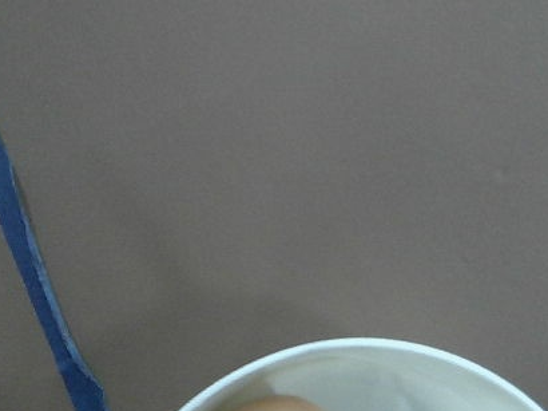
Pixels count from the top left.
Question: Need depth of point (202, 56) from the camera. Give it in cm. A rough figure will do. Number only.
Answer: 20

Question: Need depth of point (11, 173) from the camera. Give it in cm. A rough figure will do. Number only.
Answer: 19

Question: Need depth of point (398, 228) from the camera. Give it in cm. A rough figure will do. Number only.
Answer: 19

